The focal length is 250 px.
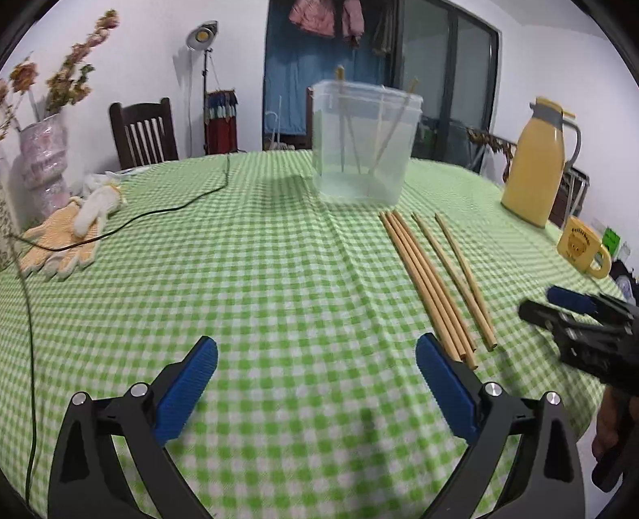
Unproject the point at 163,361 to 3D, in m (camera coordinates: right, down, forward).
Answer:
(-0.105, 0.068, 0.133)

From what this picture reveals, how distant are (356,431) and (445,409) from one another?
6.1 centimetres

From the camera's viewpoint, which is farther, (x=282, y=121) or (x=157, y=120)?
(x=282, y=121)

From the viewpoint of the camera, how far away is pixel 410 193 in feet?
1.420

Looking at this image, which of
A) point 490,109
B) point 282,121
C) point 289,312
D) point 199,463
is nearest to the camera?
point 199,463

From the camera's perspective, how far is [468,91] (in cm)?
179.1

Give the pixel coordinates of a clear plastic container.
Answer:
[365, 142]

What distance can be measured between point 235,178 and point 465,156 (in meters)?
2.747

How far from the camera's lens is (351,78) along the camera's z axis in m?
2.544

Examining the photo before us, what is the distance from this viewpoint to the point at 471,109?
1923 mm

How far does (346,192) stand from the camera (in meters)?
0.354

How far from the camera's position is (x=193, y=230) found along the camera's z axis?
0.894 ft

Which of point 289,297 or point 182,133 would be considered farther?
point 182,133

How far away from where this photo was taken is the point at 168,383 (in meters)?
0.067

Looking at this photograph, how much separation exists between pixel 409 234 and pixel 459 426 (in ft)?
0.843

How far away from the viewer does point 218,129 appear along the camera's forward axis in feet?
4.615

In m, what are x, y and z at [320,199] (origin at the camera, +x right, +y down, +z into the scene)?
(0.001, -0.089, 0.364)

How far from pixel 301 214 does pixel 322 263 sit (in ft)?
0.338

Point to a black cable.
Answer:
(164,209)
